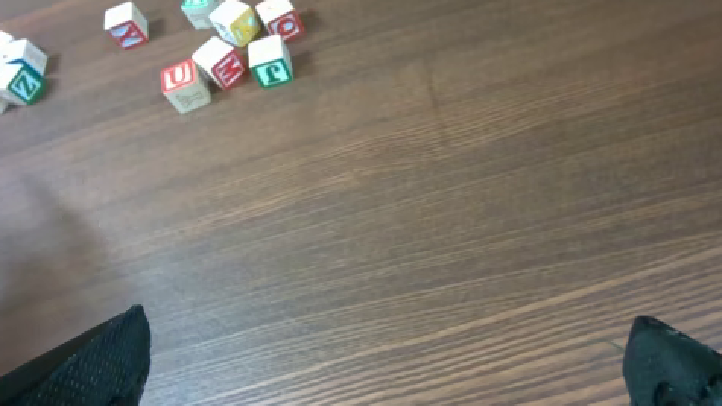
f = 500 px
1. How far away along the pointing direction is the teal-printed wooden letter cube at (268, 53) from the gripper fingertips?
13.6in in the pointing direction.
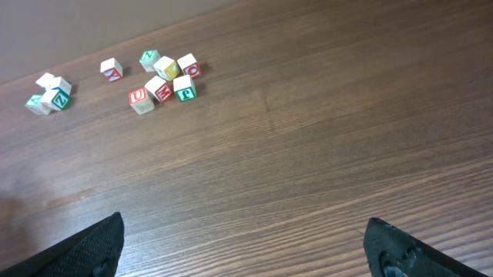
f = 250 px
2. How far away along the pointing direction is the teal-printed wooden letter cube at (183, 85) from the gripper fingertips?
13.6in in the pointing direction.
